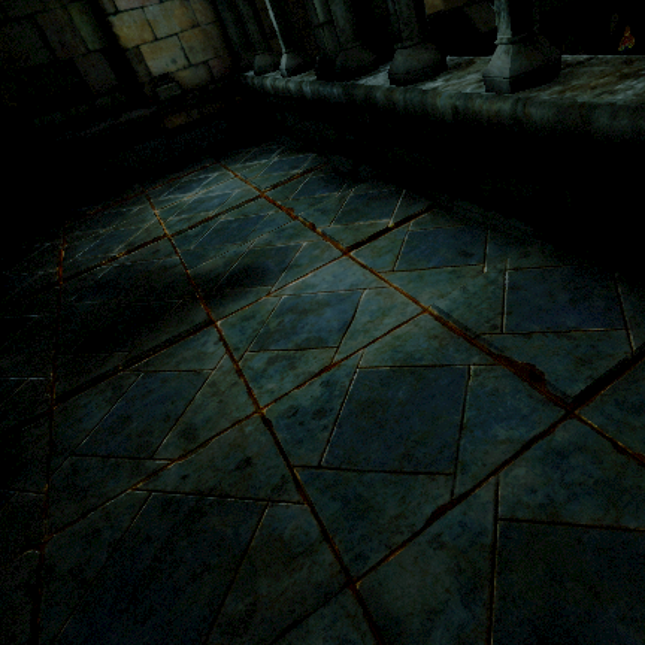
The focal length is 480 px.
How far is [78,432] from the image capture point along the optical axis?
8.86 feet

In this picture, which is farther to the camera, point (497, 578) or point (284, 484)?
point (284, 484)

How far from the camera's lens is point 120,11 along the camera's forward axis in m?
5.73

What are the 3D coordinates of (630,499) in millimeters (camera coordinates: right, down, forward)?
(968, 555, 1428)

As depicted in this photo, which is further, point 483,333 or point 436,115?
point 436,115

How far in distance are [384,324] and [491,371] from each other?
0.68 meters

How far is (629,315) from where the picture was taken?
194 cm

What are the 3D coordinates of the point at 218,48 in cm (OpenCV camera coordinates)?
(-134, -361, 627)

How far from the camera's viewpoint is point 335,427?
2.10 metres

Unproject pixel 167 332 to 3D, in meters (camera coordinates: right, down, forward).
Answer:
(-0.94, 0.05, 3.15)

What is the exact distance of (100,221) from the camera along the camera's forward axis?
5780mm

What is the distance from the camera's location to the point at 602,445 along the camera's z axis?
1590 millimetres

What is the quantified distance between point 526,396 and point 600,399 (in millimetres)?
275

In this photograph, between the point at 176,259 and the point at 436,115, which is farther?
the point at 176,259

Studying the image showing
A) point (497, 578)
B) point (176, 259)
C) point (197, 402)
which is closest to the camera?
point (497, 578)

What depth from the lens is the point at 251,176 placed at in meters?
5.31

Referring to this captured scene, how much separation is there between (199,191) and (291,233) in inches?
87.1

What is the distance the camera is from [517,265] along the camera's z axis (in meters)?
2.48

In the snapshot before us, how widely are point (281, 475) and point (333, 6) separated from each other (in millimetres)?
3379

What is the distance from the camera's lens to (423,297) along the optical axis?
8.54 ft

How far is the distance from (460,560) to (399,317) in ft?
4.26

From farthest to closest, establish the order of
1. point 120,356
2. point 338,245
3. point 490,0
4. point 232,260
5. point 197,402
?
point 490,0
point 232,260
point 338,245
point 120,356
point 197,402

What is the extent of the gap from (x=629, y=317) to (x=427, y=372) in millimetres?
913
